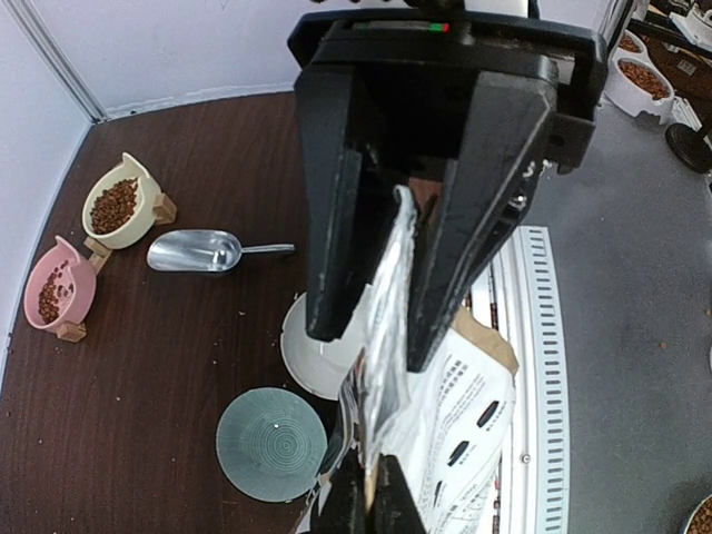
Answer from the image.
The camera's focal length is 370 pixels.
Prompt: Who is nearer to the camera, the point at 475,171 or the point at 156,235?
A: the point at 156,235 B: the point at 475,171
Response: B

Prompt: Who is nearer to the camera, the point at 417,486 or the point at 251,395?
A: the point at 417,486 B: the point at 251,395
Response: A

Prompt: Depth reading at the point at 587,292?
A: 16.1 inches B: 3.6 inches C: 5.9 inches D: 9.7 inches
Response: A

